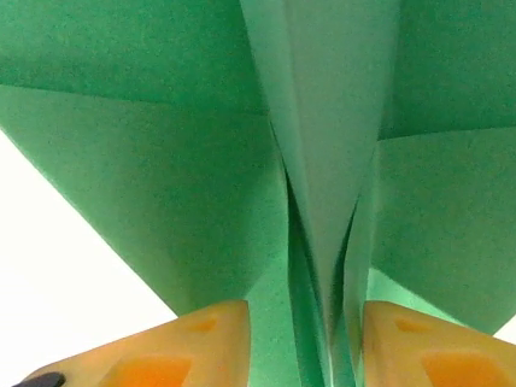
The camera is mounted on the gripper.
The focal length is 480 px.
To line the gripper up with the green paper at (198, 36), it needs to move 18 mm left.
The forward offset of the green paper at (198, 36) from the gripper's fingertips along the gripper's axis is 8 mm.
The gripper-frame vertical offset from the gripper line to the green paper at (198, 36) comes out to 55 mm up.
